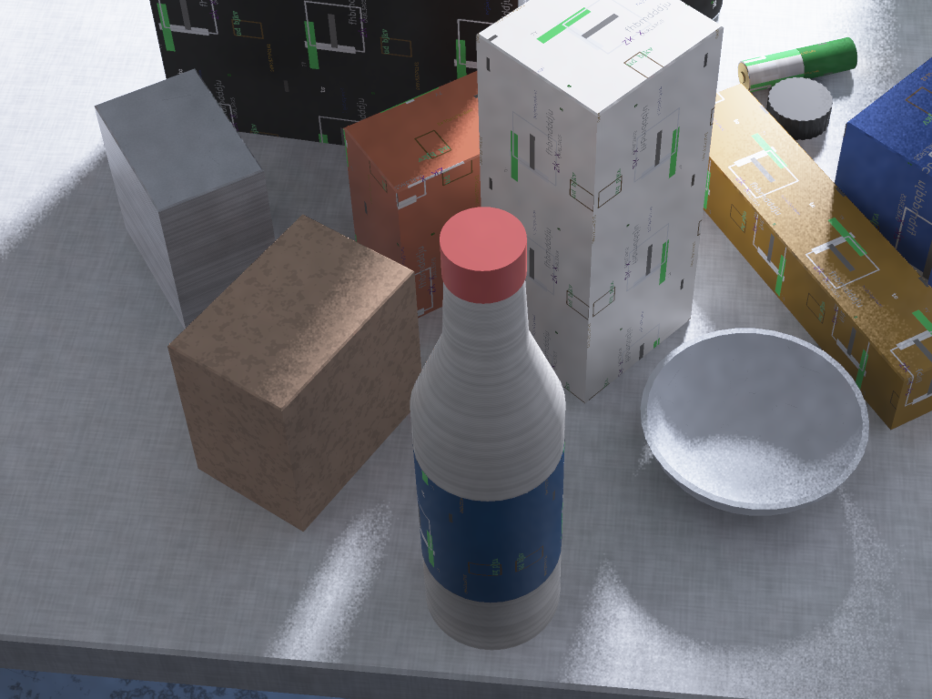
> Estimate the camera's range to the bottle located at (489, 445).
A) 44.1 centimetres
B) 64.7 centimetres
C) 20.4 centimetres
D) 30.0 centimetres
B
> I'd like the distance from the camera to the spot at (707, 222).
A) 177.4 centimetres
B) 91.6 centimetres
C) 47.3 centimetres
B
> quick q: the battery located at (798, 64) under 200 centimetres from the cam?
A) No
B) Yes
B
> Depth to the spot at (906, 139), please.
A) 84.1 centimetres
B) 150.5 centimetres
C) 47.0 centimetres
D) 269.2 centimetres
A
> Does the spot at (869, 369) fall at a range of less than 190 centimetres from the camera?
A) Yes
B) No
A
